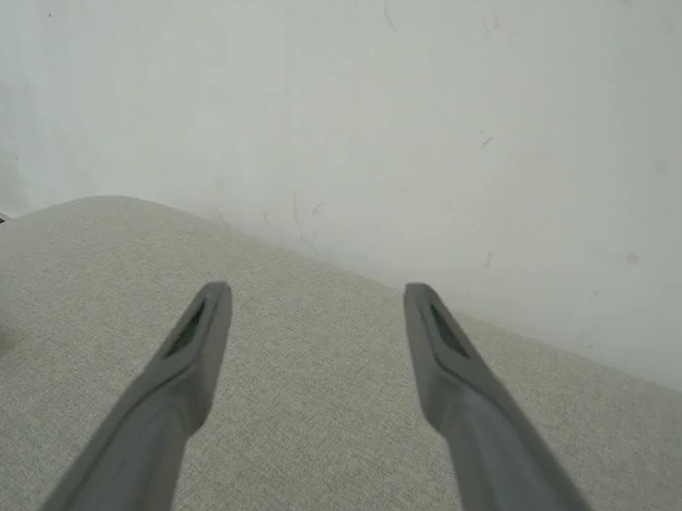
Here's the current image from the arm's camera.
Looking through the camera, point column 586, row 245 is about 0.454 m away.
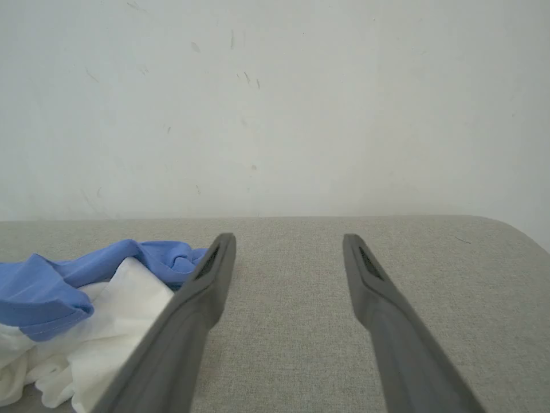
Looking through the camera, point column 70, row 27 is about 0.478 m away.
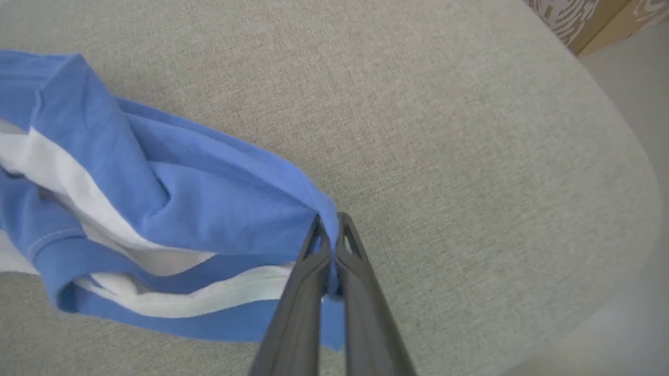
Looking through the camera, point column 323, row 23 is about 0.205 m away.
